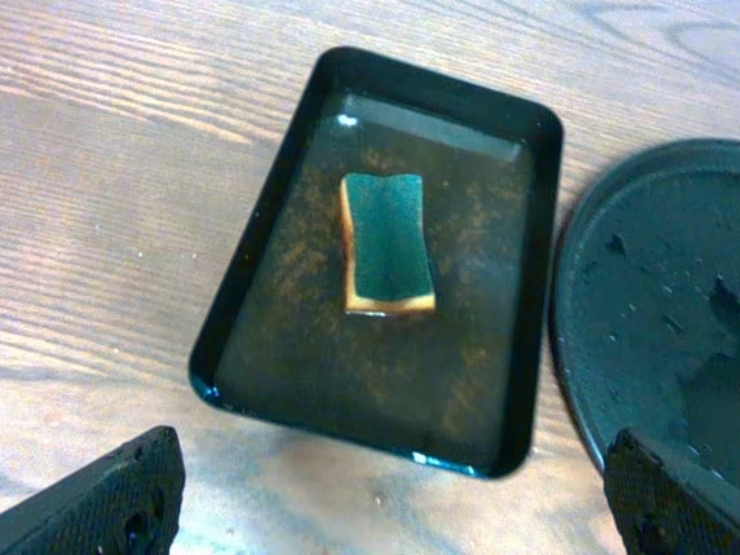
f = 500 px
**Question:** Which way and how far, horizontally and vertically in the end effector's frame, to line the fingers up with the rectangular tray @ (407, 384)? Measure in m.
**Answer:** right 0.008m, down 0.121m

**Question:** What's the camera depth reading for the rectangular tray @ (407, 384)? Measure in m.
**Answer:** about 0.307m

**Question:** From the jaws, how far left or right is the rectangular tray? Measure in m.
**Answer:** right 0.008m

